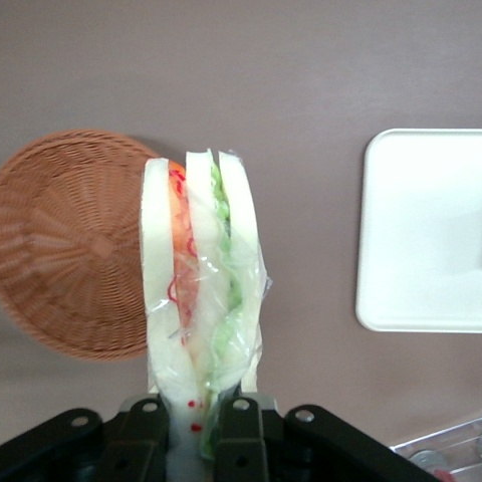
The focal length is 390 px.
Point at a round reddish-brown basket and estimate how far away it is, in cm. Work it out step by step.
Pixel: (58, 241)
Opposite edges: (57, 350), (71, 130)
Apparent size = sqrt((71 - 57)^2 + (350 - 130)^2) = 220 px
Physical size: about 28.0 cm
Distance = focal length * physical size / apparent size = 390 * 28.0 / 220 = 49.6 cm
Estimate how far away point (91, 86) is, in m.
0.49
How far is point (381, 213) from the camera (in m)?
0.51
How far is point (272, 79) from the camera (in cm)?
48.1
